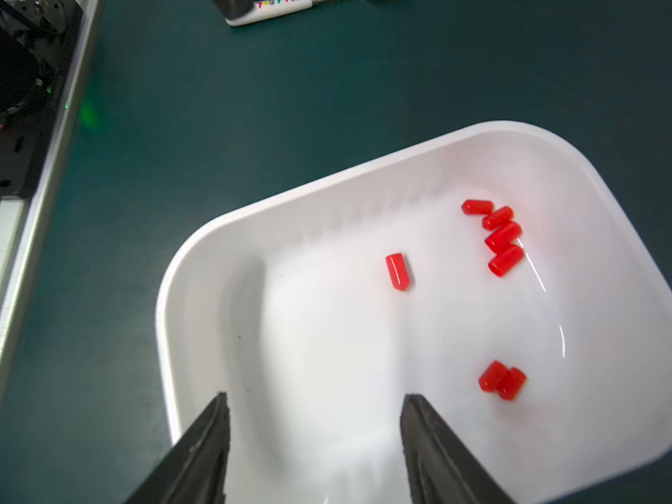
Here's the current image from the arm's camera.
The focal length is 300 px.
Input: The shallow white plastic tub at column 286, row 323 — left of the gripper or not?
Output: yes
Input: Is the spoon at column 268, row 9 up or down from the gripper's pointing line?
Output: up
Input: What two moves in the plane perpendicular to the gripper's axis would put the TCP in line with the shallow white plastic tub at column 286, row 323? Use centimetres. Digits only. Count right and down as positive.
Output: [-1.8, 5.5]
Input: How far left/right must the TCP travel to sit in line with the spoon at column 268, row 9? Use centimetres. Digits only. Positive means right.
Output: -4.2
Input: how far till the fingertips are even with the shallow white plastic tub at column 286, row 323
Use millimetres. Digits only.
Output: 110
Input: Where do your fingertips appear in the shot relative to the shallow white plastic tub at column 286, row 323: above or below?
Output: below
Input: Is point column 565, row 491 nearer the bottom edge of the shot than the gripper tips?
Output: yes
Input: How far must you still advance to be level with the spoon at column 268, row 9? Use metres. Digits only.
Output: 0.295
